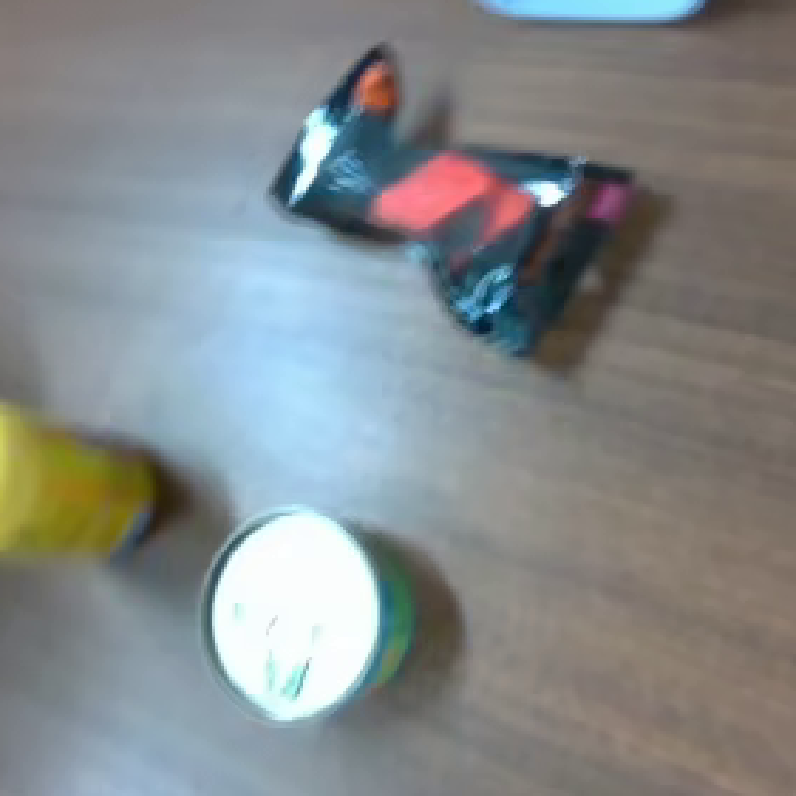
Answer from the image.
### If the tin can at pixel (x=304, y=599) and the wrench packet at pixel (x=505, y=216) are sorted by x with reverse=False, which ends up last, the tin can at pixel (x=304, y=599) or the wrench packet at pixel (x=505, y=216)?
The wrench packet.

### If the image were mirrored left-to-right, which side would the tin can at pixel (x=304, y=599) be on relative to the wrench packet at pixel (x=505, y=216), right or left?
Right.

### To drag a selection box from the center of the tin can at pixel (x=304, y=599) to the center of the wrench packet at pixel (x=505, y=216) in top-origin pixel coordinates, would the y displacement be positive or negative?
Negative.

